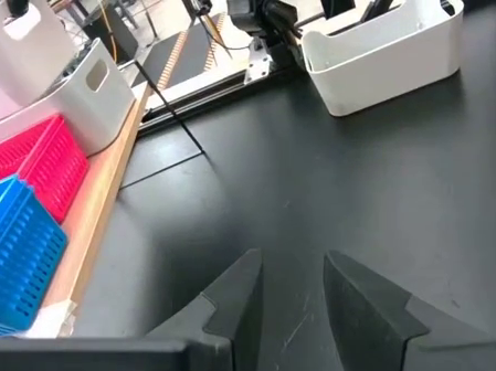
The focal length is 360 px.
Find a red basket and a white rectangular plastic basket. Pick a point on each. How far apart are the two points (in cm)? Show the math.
Red basket: at (41, 155), depth ≈ 33.3 cm
White rectangular plastic basket: at (372, 62), depth ≈ 43.6 cm
Gap across the image ≈ 36.6 cm
Depth gap = 43.6 - 33.3 = 10.3 cm
Distance = sqrt(gap across the image^2 + depth gap^2) = sqrt(36.6^2 + 10.3^2) = 38.0 cm
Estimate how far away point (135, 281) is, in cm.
47.1
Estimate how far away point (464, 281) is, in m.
0.294
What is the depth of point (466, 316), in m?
0.277
